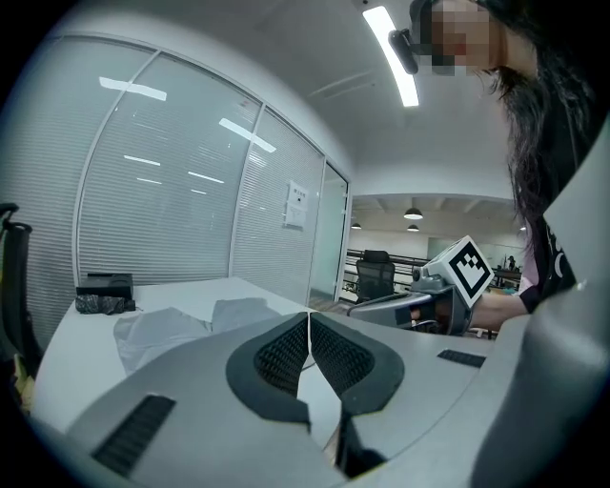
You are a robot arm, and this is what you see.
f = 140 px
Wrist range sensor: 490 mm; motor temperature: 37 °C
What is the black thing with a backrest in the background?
It is an office chair.
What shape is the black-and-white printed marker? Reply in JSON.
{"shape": "square"}
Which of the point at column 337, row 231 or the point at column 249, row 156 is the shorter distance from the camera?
the point at column 249, row 156
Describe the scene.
A gripper with dark, textured fingers is held over a white table in an office with glass partitions and blinds. Crumpled pale material and a black object lie on the table. On the right, a person with long dark hair stands near a device bearing a black-and-white square marker.
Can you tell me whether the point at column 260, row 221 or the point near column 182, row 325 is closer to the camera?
the point near column 182, row 325
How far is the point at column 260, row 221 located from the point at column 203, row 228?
487 millimetres
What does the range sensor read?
490 mm
